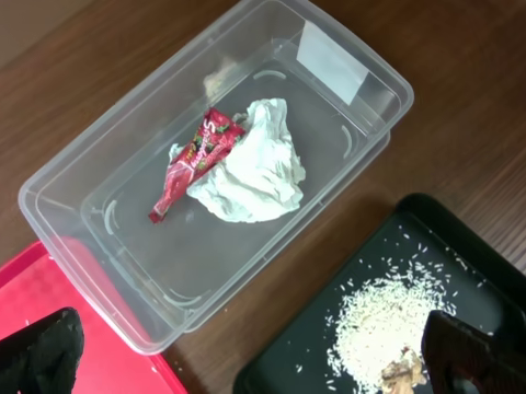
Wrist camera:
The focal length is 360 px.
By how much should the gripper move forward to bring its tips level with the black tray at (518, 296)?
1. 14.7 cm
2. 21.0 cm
2
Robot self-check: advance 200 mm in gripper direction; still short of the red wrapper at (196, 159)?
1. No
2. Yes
2
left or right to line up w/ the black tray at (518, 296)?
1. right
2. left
1
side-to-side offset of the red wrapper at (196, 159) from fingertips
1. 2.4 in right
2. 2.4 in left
2
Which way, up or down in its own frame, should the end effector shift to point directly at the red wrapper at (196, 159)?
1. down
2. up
1
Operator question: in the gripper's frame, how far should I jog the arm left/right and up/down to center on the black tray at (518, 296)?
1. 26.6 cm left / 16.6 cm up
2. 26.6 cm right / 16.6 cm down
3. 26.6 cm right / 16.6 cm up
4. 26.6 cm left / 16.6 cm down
2
